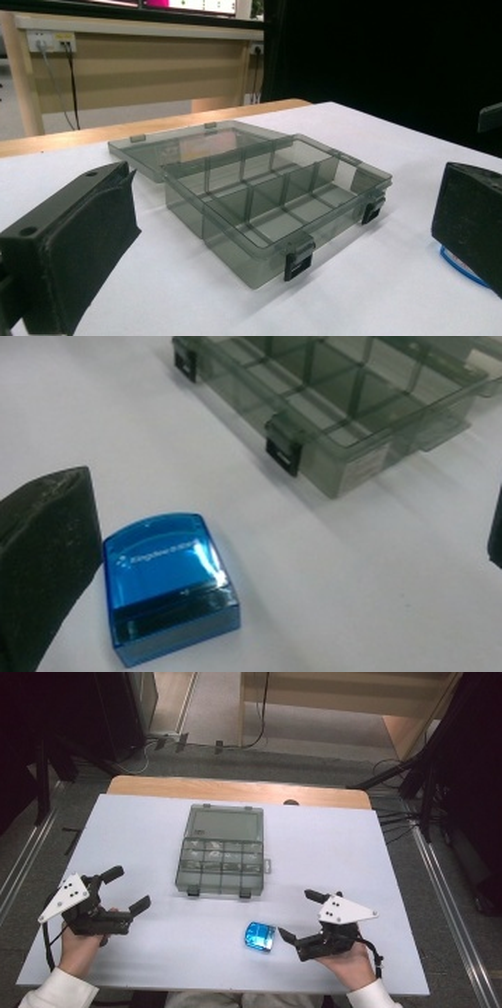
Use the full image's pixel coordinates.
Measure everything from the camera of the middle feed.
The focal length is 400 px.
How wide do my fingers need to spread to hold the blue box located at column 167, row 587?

48 millimetres

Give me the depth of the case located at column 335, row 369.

268 millimetres

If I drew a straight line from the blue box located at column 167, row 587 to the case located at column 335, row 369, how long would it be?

184 millimetres

